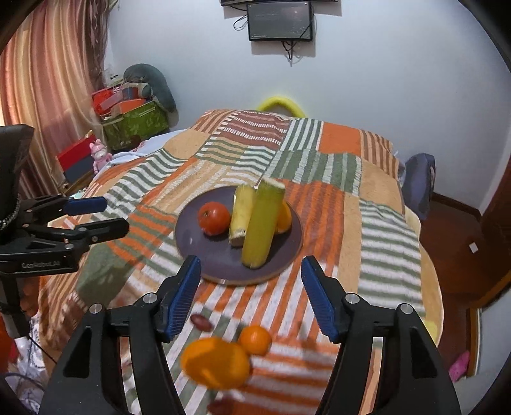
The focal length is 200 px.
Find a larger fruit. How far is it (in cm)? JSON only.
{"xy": [213, 216], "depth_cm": 27.4}
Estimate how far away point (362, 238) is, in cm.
28.1
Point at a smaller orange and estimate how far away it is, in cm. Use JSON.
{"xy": [254, 339], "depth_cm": 17.3}
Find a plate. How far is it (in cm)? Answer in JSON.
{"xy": [220, 260], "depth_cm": 26.8}
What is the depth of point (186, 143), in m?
0.519
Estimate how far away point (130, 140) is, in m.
1.257
